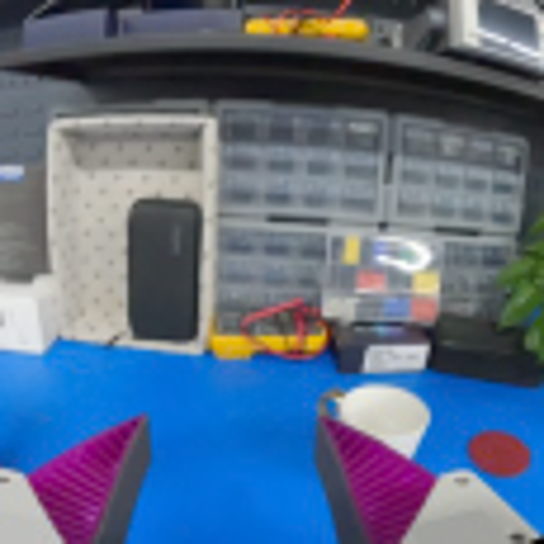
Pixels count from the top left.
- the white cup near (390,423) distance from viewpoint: 401 mm
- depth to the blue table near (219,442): 431 mm
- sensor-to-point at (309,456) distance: 419 mm
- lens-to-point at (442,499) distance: 87 mm
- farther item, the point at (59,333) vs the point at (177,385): the point at (59,333)
